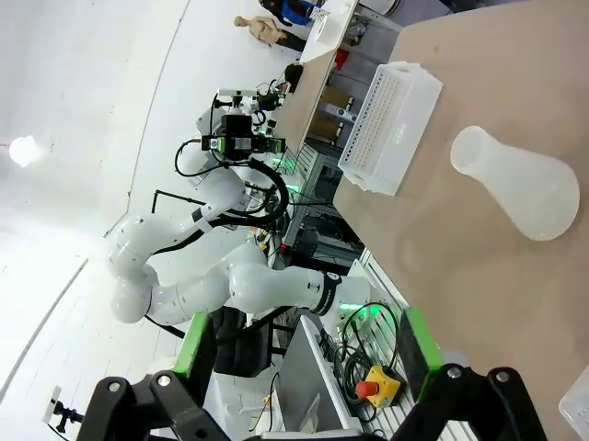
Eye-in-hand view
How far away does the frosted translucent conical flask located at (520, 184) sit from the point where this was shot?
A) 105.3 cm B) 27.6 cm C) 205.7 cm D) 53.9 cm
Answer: B
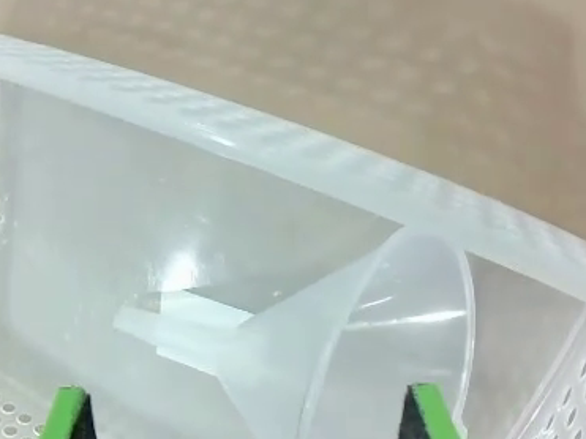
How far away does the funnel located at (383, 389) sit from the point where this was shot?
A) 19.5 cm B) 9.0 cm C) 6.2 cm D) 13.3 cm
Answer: A
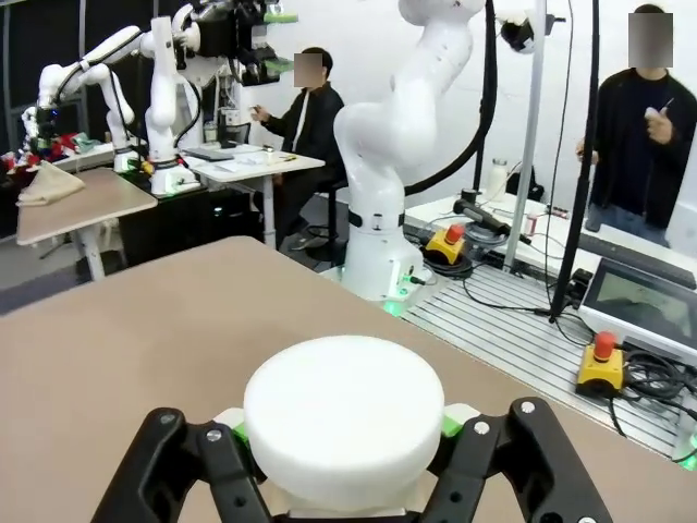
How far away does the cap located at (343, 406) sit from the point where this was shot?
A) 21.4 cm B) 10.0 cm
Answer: B
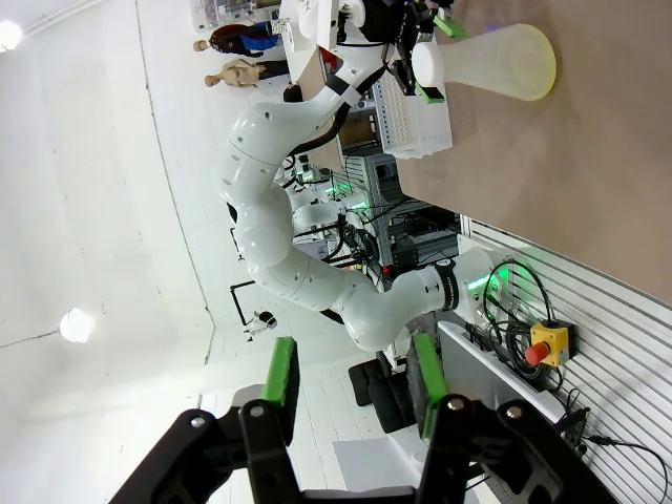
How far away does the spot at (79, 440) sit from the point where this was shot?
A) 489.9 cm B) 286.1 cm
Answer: B
